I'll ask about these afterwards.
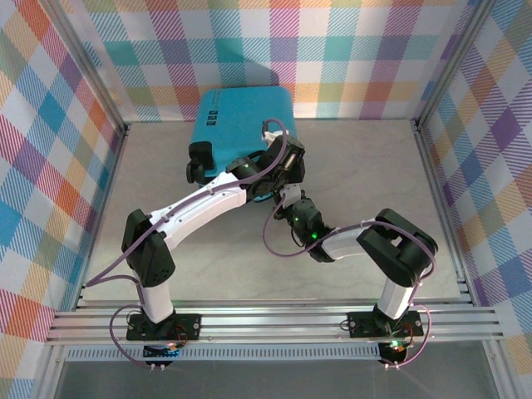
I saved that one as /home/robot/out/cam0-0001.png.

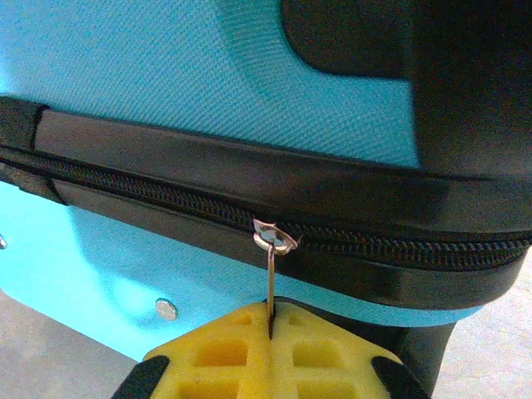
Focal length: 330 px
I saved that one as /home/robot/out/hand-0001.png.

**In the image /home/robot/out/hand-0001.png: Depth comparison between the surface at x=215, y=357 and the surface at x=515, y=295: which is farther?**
The surface at x=515, y=295

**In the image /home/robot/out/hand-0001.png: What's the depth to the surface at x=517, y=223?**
About 6.9 centimetres

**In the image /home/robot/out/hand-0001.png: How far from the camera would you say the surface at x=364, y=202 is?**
About 7.4 centimetres

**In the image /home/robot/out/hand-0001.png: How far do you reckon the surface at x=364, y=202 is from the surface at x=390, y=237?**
About 1.0 centimetres

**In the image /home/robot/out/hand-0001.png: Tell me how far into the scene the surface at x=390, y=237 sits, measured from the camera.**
About 7.5 centimetres

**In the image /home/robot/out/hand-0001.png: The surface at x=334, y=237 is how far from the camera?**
About 7.9 centimetres

